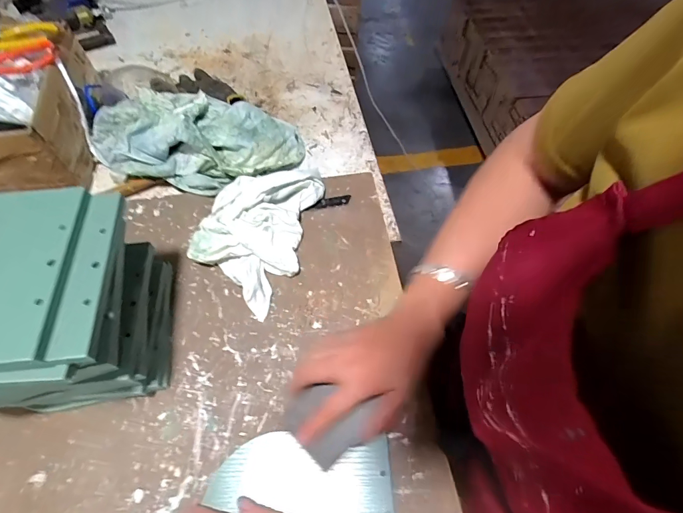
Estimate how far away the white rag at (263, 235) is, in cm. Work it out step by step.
Opposite edges: (314, 168), (233, 281)
True span ≈ 17.8 cm
Span in the image = sqrt((314 - 233)^2 + (281 - 168)^2) = 139 px
Focal length ≈ 370 px
Distance = focal length * true span / span in the image = 370 * 17.8 / 139 = 47.4 cm
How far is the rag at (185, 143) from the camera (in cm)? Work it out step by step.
Opposite edges: (93, 120), (299, 164)
True span ≈ 30.9 cm
Span in the image = sqrt((299 - 93)^2 + (164 - 120)^2) = 211 px
Distance = focal length * true span / span in the image = 370 * 30.9 / 211 = 54.2 cm
